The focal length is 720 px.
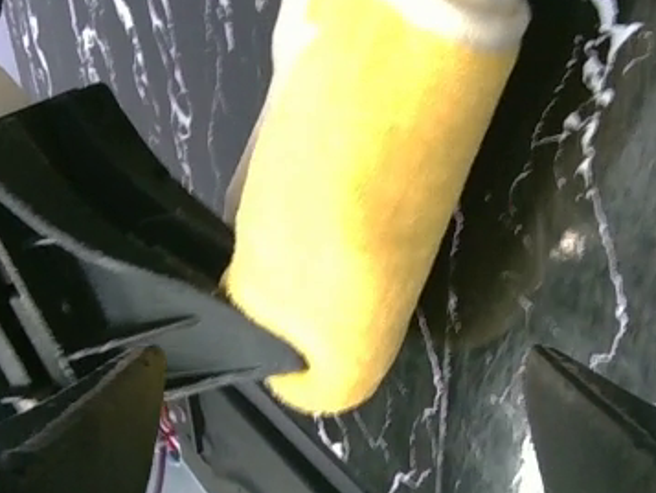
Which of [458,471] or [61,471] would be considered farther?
[458,471]

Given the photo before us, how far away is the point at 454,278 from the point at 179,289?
0.086 m

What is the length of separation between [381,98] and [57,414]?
3.60 inches

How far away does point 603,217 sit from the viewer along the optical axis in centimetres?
17.2

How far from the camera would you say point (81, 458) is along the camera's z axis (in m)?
0.102

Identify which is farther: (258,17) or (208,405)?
(208,405)

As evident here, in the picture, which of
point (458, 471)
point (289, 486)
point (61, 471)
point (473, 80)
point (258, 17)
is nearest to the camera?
point (61, 471)

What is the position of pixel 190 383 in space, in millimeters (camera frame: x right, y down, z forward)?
(-45, 45, 236)

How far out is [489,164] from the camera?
0.199m

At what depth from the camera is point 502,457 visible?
0.758 ft

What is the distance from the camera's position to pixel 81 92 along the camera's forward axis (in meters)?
0.253

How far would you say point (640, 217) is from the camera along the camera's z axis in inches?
6.40

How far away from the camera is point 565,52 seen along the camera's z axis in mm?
168

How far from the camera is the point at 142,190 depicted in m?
0.246

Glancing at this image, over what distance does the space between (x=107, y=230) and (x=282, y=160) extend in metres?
0.077

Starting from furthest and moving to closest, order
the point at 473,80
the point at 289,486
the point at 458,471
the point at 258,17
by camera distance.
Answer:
the point at 289,486 > the point at 258,17 > the point at 458,471 > the point at 473,80

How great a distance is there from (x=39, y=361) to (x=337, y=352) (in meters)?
0.104

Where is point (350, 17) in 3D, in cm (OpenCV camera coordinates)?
(0.5, -4.9, 15.4)

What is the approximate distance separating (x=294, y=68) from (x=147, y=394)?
80 mm

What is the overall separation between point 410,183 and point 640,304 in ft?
0.204

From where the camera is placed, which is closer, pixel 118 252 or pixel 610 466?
pixel 610 466

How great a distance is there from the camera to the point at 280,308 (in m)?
0.205

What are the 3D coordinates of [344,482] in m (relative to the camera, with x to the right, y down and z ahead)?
(0.008, 0.114, 0.344)
